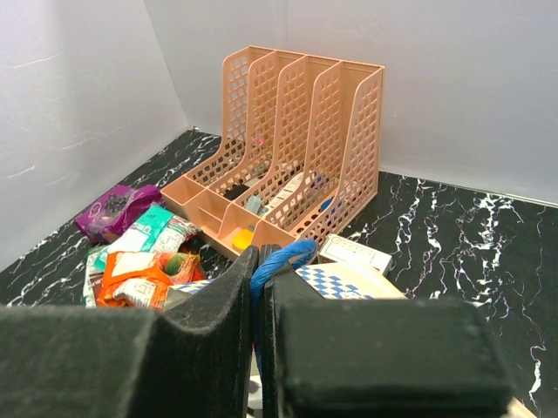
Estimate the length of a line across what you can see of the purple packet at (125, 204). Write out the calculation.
Physical span ~ 16.7 cm
Edges: (85, 235), (151, 185)
Span in pixels = sqrt((151 - 85)**2 + (235 - 185)**2) = 83 px
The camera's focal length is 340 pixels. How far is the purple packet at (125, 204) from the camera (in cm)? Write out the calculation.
Depth = focal length * physical span / span in pixels = 340 * 16.7 / 83 = 68.4 cm
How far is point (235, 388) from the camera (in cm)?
8.6
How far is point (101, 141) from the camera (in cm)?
87.7
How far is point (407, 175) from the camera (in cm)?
77.0
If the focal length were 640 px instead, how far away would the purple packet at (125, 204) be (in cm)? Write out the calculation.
Depth = focal length * physical span / span in pixels = 640 * 16.7 / 83 = 128.8 cm
